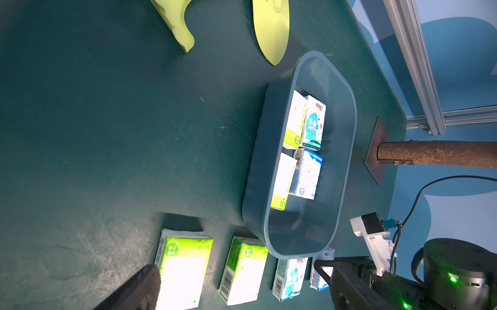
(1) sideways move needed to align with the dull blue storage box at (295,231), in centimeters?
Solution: right 8.4
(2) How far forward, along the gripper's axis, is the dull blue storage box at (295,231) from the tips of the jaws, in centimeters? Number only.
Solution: 14.9
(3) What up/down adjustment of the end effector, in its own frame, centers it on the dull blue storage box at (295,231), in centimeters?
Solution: down 13.7
